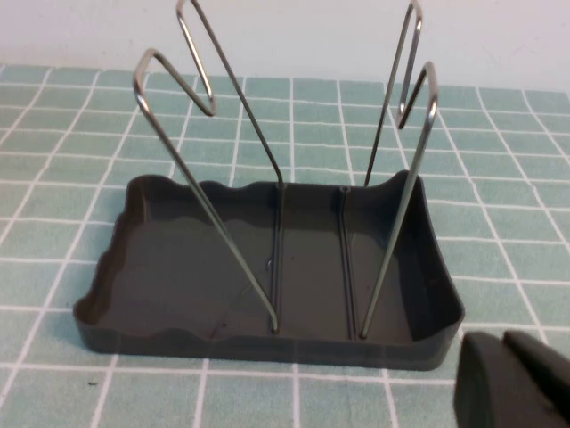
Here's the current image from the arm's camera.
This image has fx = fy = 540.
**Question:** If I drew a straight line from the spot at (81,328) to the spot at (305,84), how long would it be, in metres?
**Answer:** It comes to 0.374m.

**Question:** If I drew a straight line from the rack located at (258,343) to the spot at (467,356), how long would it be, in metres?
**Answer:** It comes to 0.198m.

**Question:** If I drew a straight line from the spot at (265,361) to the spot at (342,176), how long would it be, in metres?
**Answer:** It comes to 0.196m.

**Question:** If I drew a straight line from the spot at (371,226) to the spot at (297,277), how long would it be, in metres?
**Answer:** It comes to 0.081m.

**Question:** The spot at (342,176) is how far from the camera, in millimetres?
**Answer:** Its depth is about 452mm.

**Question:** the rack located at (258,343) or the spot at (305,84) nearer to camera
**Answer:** Going with the rack located at (258,343).

